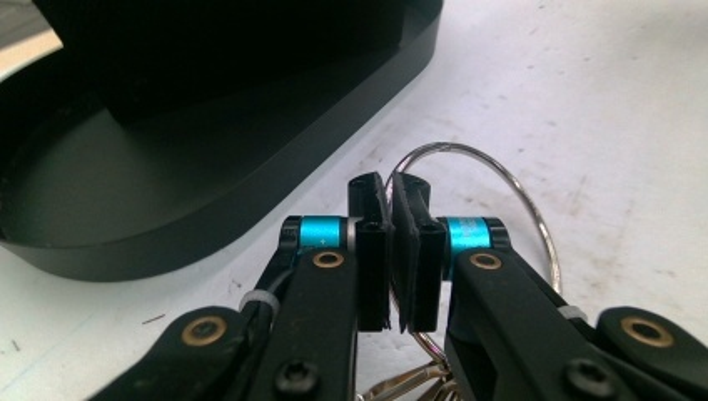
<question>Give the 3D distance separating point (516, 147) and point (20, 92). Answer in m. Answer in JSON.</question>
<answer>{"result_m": 0.264}</answer>
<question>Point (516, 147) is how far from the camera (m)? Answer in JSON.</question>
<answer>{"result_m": 0.195}</answer>
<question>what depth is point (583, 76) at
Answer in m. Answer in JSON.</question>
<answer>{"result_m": 0.235}</answer>
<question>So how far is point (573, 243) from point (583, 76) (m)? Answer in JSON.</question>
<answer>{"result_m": 0.136}</answer>
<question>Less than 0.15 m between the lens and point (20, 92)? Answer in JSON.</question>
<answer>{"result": false}</answer>
